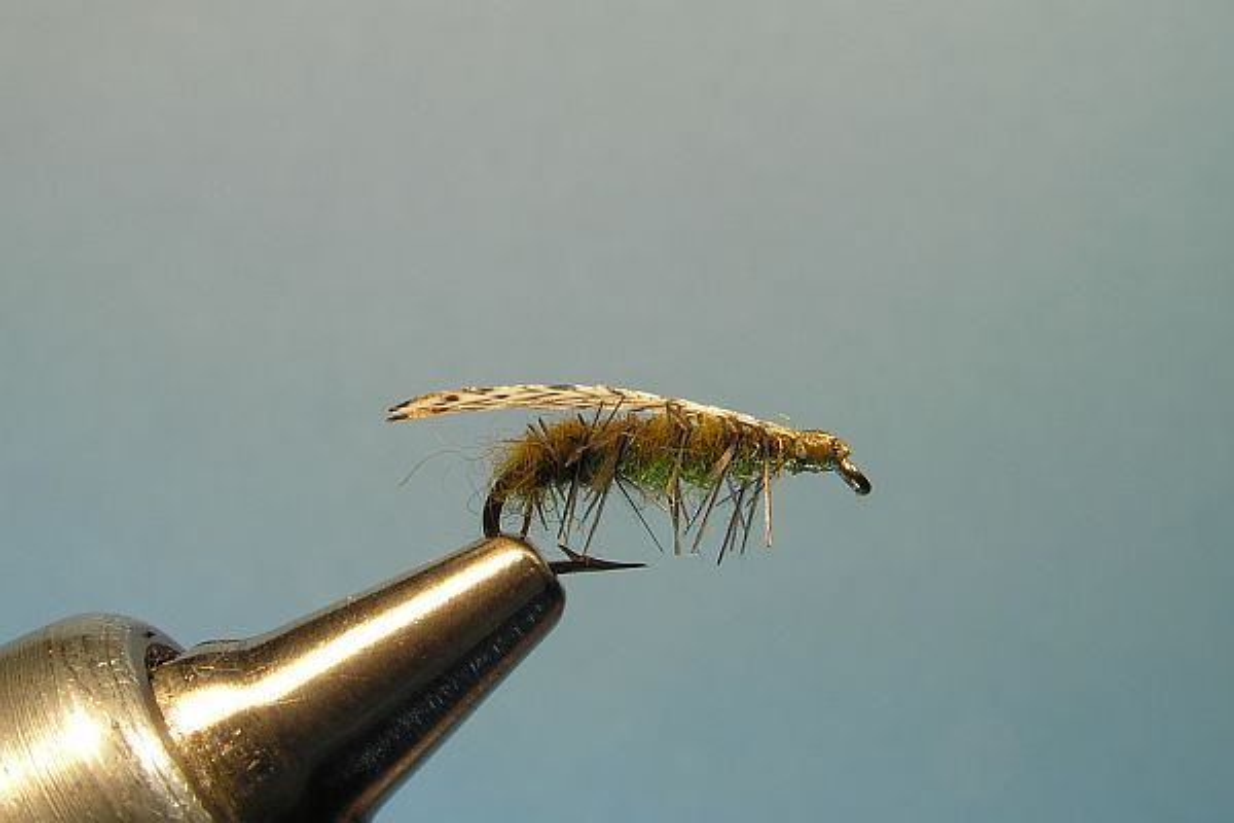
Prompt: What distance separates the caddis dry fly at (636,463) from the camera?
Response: 0.051 m.

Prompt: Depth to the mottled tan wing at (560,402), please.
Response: 0.050 m.

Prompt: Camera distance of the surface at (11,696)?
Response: 0.035 m.

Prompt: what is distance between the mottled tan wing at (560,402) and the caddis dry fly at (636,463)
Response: 0.003 m.

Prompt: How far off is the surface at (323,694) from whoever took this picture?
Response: 0.036 m.

